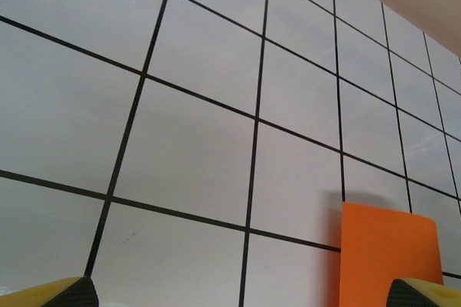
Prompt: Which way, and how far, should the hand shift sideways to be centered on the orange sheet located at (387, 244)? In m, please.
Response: right: 0.127

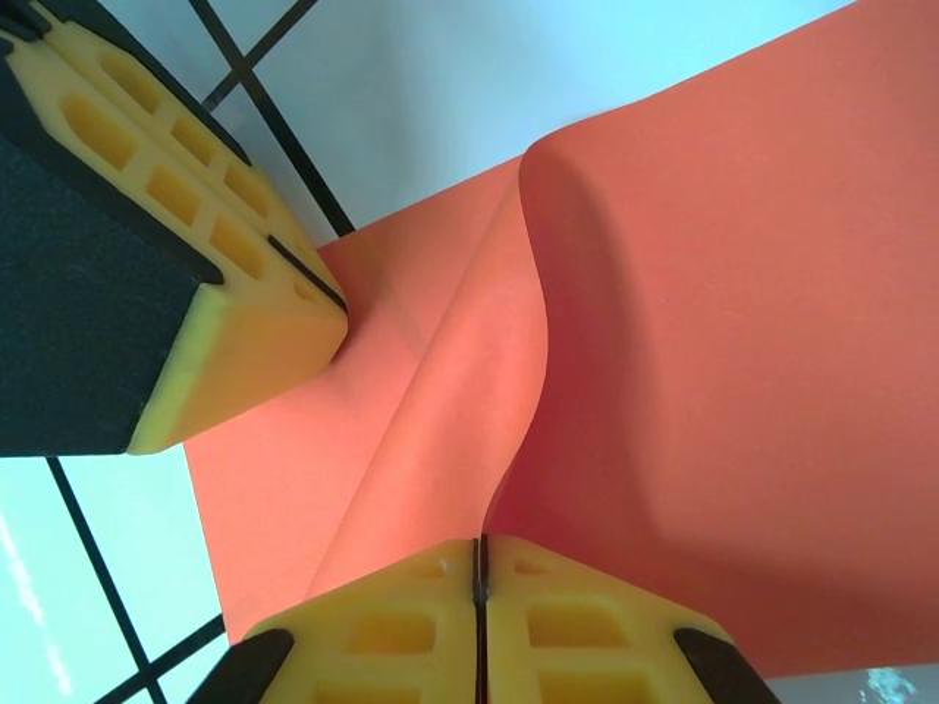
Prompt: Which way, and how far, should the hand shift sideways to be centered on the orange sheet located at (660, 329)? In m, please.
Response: right: 0.030

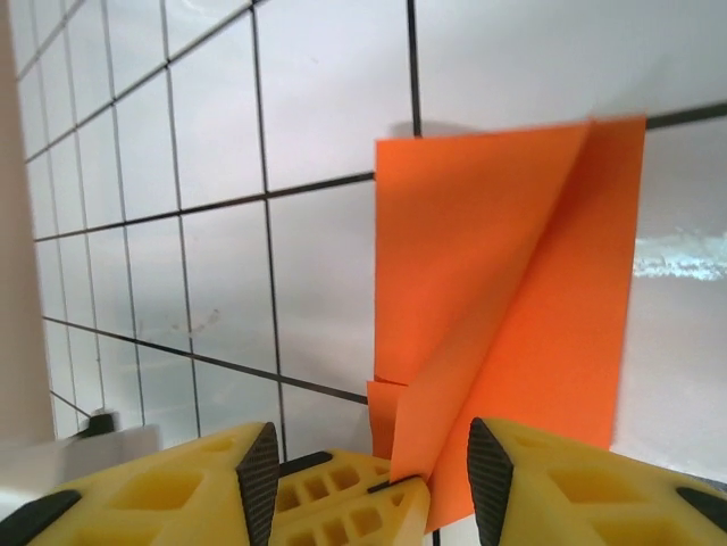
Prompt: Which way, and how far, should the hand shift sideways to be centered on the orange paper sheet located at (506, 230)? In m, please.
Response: right: 0.047

